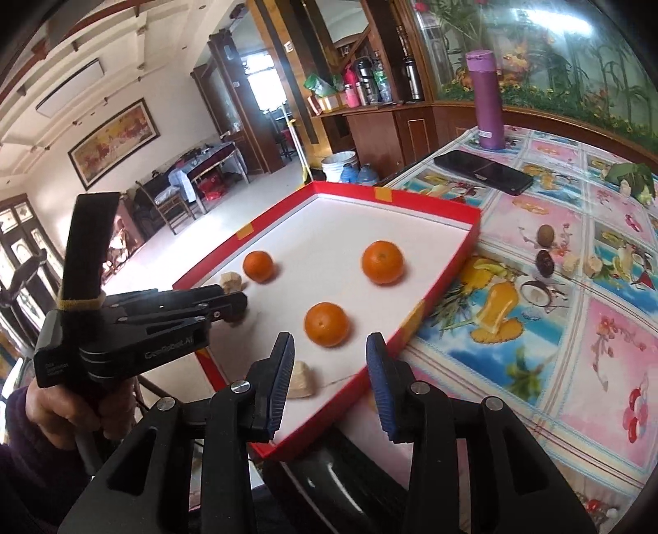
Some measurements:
[request] how far away is the black phone at <483, 171> from the camera in this shot
Measure in cm. Digits only.
[reply] 31.0
[request] Where along the depth axis is the purple bottle at <488, 100>, counting from the camera? Measure in cm. Digits only.
[reply] 33.4
[request] ok so the spot at pixel <241, 383> and the spot at pixel <377, 459>, which one is further away from the camera in this shot
[reply] spot at pixel <377, 459>
[request] Tell me how much more distant the spot at pixel <251, 247> is than the red-rimmed white tray at <446, 207>. Measure in cm. Digits only.
[reply] 10.2
[request] Camera distance of the spot at pixel <477, 259>? Measure in cm. Digits only.
[reply] 21.4
